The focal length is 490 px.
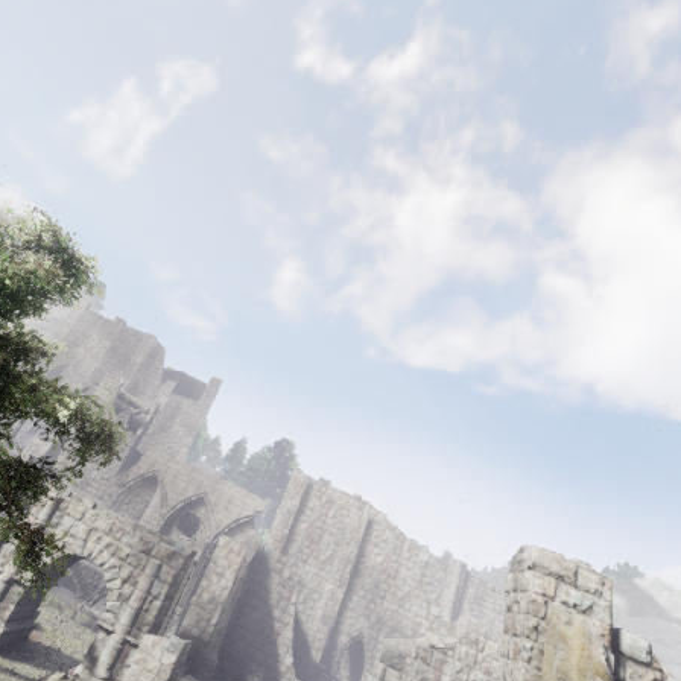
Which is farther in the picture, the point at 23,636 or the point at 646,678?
the point at 23,636

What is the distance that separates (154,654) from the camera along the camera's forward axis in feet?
54.1

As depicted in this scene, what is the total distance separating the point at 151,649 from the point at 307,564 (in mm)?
21052

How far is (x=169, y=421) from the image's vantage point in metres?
57.9

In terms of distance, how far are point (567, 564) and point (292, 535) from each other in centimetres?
3024

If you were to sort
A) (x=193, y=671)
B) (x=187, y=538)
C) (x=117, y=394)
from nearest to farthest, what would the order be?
1. (x=193, y=671)
2. (x=187, y=538)
3. (x=117, y=394)

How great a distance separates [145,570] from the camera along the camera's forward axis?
1769cm

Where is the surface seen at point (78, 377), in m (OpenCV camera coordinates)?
(-30.86, 4.05, 55.24)

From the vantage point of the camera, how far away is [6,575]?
16866 mm

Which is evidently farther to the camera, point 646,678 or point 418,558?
point 418,558

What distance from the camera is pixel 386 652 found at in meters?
17.1

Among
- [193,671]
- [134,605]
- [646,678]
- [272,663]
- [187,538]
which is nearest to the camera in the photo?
[646,678]

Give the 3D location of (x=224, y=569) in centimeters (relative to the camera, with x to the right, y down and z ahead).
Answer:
(-516, 965, 2189)

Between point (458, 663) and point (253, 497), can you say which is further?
point (253, 497)

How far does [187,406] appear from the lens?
59.1 metres

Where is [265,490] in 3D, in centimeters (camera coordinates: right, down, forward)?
(-1169, 2165, 7481)

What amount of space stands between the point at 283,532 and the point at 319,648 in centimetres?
717

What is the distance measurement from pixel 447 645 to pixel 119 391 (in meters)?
40.5

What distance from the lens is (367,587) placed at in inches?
1420

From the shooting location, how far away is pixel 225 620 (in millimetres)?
21485

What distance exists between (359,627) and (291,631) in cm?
1073

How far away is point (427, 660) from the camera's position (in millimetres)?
17099

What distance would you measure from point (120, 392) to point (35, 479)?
45.2 metres
